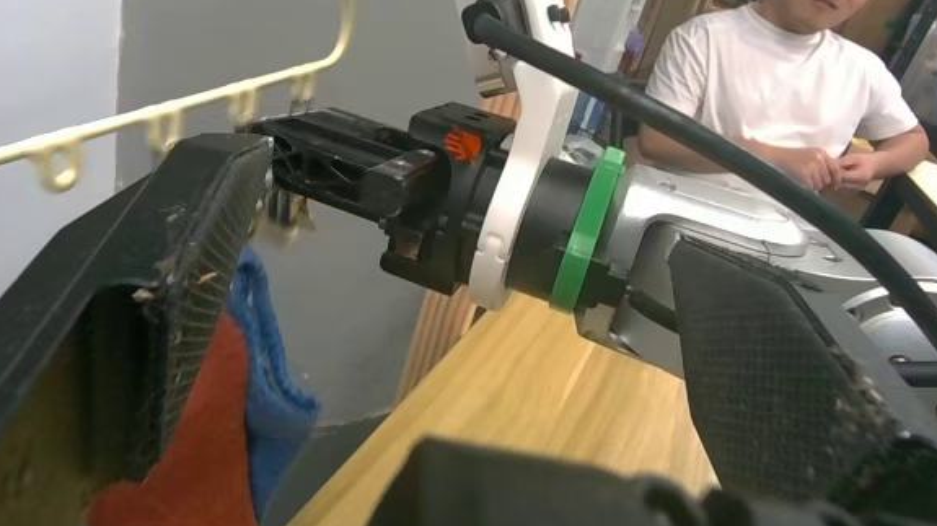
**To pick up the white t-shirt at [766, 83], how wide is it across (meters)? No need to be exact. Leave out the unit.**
0.19

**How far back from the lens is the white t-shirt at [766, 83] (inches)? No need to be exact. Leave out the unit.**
45

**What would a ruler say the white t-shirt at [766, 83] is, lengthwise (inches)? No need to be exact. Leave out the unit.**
19

